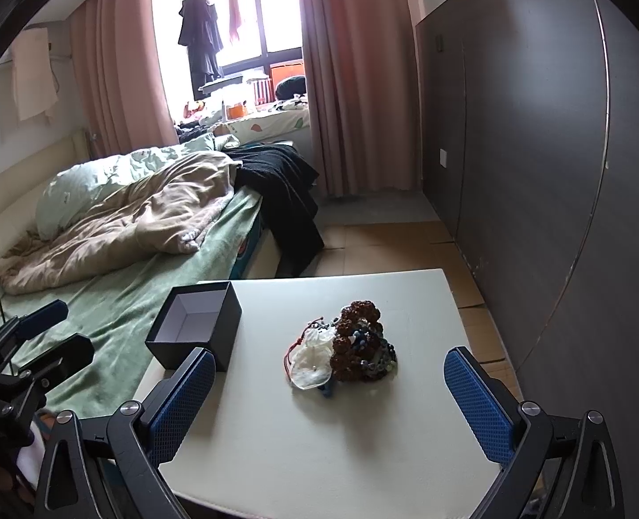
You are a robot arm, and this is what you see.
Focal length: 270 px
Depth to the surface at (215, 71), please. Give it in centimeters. 182.9 cm
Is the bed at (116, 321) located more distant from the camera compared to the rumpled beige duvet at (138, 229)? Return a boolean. false
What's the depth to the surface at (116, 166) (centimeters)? 113.1 cm
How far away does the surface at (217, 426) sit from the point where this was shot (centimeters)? 24.9 cm
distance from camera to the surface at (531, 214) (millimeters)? 570 mm
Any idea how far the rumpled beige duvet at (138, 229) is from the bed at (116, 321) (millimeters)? 254 mm
